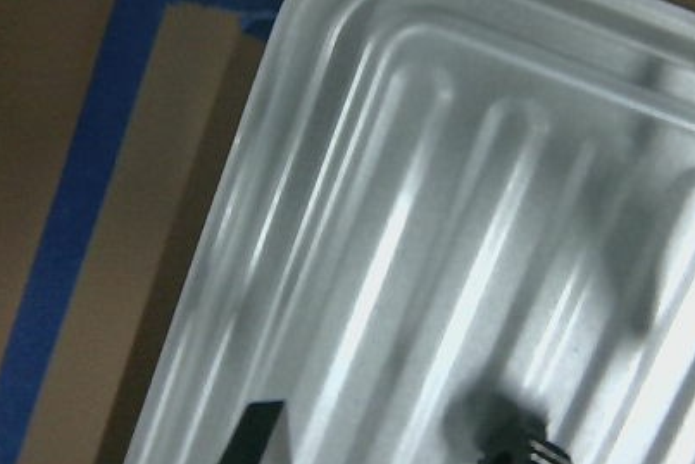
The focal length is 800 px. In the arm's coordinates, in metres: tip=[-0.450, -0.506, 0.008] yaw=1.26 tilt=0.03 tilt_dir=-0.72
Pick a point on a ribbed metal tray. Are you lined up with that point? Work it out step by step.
Ribbed metal tray: pixel (528, 187)
Where the gripper would land: (493, 395)
Gap right in the picture ≈ 0.007 m
Gap up in the picture ≈ 0.045 m
Picture right, in the arm's axes = (cos(yaw), sin(yaw)) = (cos(1.26), sin(1.26)) = (0.306, 0.952)
Picture up, in the arm's axes = (-sin(yaw), cos(yaw)) = (-0.952, 0.306)
Move = gap right × picture right + gap up × picture up = 0.007 × (0.306, 0.952) + 0.045 × (-0.952, 0.306) = (-0.041, 0.020) m
Goal = tip + move = (-0.450, -0.506) + (-0.041, 0.020) = (-0.491, -0.486) m
Length of the move = √((-0.041)² + 0.020²) = 0.046 m
Lined up (within 0.02 m)? 0.046 ≥ 0.02, so no
